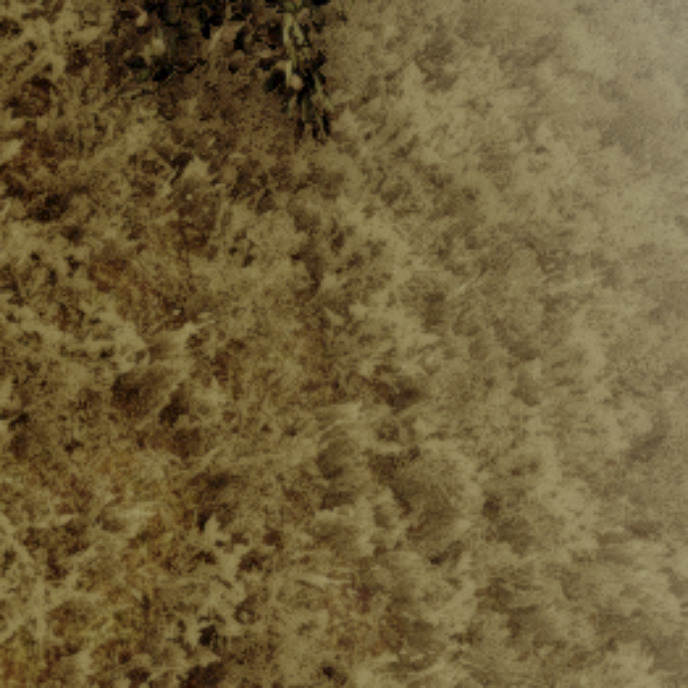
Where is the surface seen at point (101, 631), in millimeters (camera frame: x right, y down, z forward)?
(-1034, 1210, 3505)

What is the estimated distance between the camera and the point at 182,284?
4.31 m

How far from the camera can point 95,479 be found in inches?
144

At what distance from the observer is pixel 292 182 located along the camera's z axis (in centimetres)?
490

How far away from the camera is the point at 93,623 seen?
3.49m

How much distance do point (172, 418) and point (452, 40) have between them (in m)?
4.27

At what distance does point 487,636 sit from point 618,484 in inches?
83.2

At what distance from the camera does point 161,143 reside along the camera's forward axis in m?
4.34

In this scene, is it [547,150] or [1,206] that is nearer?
[1,206]

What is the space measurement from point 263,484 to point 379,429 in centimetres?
99

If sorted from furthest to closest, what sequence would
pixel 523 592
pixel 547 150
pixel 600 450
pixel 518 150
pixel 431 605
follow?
pixel 547 150, pixel 518 150, pixel 600 450, pixel 523 592, pixel 431 605

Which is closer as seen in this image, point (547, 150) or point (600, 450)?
point (600, 450)

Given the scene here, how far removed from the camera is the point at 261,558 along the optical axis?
13.7ft

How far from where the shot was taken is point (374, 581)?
176 inches

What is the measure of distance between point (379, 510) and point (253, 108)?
88.5 inches

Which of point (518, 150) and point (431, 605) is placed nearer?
point (431, 605)

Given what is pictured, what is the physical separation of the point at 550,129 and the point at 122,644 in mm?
5358

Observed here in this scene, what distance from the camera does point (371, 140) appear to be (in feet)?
17.8

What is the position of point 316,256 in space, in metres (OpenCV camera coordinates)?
(-0.18, -0.52, 4.96)

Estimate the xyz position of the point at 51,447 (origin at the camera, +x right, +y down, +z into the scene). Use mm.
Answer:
(-1200, 421, 3355)

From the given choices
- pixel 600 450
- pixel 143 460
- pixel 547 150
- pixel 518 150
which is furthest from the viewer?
pixel 547 150

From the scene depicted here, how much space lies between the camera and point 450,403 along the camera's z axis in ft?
16.5

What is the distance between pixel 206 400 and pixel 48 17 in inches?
87.4
